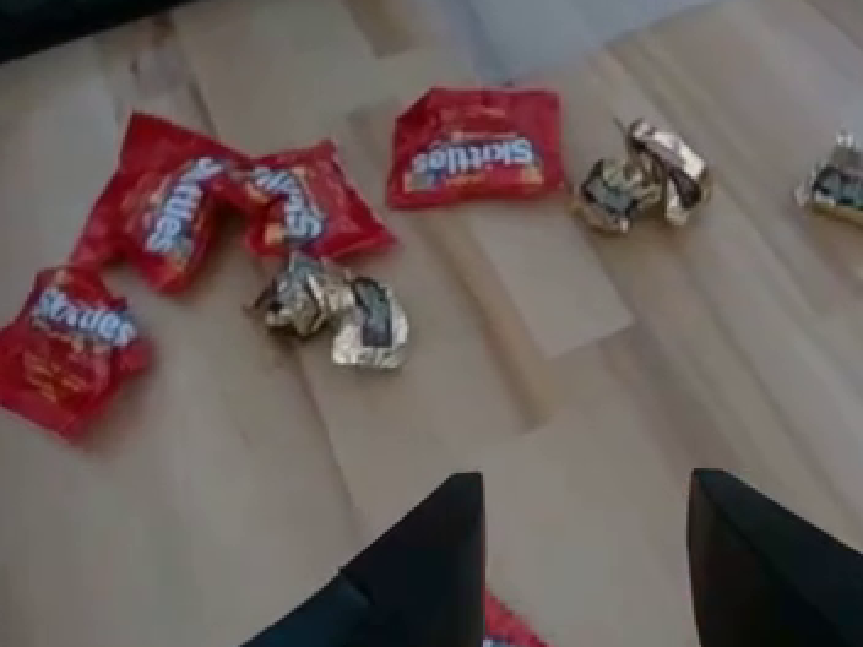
How wide is the red candy packet seen at column 52, row 363, for grasping purposes? Tell me briefly.
Answer: Looks like 2.4 inches.
Guess how far the red candy packet seen at column 52, row 363 is from the lens. Tell me briefly.
Answer: Looks like 12.9 inches.
